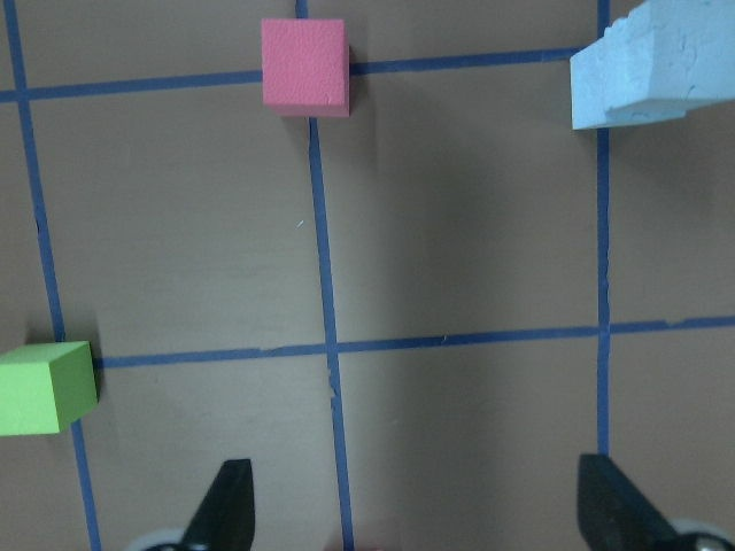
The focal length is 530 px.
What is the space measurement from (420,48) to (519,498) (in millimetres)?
408

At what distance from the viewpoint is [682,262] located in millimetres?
459

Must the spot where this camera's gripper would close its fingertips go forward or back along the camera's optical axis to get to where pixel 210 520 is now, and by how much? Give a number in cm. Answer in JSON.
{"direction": "back", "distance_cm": 4.6}

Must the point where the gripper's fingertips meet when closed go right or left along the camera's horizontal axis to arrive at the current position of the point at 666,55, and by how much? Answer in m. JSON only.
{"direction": "right", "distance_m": 0.167}

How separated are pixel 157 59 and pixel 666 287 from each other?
47.2 centimetres

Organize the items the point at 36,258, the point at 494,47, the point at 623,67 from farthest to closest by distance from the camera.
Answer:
the point at 36,258
the point at 494,47
the point at 623,67

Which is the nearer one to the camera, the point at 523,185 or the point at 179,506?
the point at 523,185

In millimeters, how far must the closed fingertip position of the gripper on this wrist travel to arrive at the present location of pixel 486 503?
378

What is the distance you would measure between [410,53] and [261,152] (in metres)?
0.148

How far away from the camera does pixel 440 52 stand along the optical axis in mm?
436

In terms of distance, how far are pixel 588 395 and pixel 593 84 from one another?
264mm

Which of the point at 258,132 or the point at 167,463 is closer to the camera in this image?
the point at 258,132

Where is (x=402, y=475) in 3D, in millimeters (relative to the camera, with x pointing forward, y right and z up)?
(490, 29, -182)

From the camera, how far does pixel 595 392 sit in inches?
18.78

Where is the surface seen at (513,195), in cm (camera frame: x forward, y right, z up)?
(45.2, 12.2, 7.0)

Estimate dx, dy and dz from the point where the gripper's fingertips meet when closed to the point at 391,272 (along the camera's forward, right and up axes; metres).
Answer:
(0.302, 0.005, 0.062)

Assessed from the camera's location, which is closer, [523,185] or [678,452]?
[523,185]

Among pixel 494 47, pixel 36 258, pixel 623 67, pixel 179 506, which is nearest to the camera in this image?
pixel 623 67

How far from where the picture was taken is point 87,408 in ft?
1.526

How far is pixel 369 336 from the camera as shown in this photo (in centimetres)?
47.1

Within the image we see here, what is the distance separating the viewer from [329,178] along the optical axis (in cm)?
45.1

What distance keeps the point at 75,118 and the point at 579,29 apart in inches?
16.67

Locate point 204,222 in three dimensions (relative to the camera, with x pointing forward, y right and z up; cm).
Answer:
(45.8, -14.2, 4.8)

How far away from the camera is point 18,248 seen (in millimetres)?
462

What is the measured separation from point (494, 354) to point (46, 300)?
39.8 centimetres

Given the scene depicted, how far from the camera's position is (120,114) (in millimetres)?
445

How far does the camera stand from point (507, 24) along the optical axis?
0.432 m
